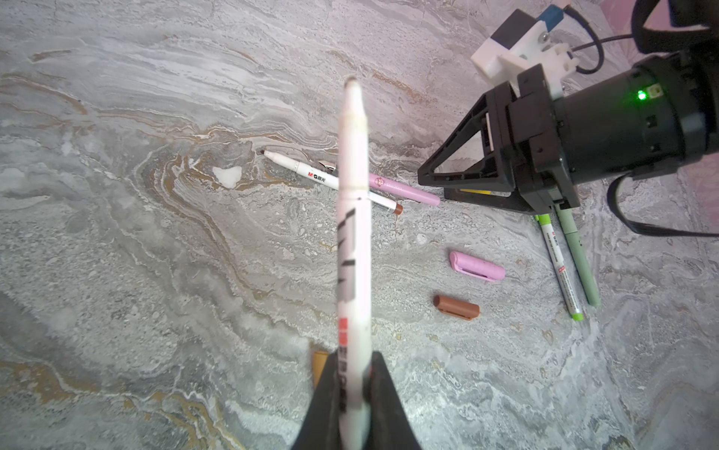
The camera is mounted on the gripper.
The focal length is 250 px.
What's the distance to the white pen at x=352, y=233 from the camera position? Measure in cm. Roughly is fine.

7 cm.

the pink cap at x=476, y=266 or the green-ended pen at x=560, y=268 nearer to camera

The pink cap.

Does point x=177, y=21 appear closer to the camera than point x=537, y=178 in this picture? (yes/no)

No.

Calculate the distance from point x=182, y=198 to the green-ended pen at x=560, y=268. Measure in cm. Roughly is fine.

37 cm.

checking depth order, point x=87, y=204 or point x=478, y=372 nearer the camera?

Point x=87, y=204.

